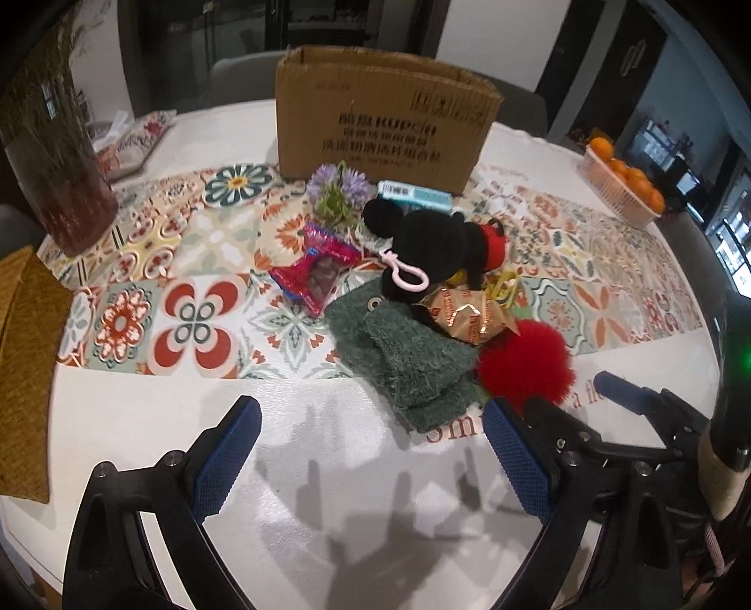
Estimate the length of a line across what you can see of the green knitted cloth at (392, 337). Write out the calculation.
True span ≈ 12.2 cm
Endpoints: (346, 294), (466, 408)
Span in pixels = √((466 - 346)² + (408 - 294)²) = 166 px
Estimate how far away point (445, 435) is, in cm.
20.2
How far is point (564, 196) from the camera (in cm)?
42.2
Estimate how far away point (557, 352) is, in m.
0.179
